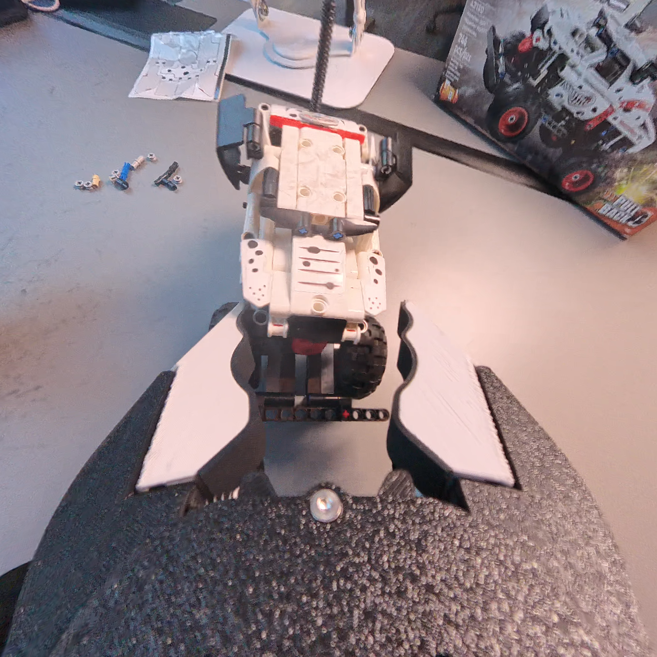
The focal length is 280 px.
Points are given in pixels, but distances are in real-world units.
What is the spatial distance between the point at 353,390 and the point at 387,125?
1.054 ft

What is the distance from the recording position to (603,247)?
262 millimetres

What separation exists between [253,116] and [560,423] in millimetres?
271

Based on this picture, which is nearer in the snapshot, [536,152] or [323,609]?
[323,609]

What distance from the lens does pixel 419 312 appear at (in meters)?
0.121

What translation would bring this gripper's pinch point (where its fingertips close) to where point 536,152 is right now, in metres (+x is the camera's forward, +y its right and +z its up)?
(0.126, 0.211, 0.164)

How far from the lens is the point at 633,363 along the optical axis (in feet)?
0.719

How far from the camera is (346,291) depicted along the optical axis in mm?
114

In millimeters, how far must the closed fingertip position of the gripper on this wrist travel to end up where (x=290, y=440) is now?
103

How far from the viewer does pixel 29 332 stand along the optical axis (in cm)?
21.3

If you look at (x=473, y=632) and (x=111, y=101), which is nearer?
(x=473, y=632)

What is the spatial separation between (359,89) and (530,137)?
0.202m

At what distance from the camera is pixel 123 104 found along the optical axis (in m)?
0.316

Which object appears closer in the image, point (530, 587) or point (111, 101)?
point (530, 587)

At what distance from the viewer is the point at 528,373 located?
21.4 centimetres

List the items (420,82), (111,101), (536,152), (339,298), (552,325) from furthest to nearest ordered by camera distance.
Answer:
(420,82) → (111,101) → (536,152) → (552,325) → (339,298)

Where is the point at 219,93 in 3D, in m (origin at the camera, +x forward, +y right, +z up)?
(0.325, -0.128, 0.277)

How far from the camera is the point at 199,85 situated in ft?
1.069

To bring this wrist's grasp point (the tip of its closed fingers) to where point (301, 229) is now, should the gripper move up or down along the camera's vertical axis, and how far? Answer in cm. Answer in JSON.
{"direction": "up", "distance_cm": 2.7}

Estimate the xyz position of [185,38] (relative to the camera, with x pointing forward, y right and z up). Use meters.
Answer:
(0.352, -0.182, 0.370)

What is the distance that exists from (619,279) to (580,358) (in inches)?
3.80

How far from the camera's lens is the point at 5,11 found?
1.176 feet

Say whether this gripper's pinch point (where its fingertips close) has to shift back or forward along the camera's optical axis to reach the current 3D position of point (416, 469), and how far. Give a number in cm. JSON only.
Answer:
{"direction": "back", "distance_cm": 8.4}

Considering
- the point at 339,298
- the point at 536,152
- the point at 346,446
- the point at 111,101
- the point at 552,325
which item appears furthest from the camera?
the point at 111,101

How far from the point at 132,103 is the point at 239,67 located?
135mm

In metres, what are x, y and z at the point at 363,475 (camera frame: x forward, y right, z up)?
(0.185, 0.024, -0.098)

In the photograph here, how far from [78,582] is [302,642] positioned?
3.9 cm
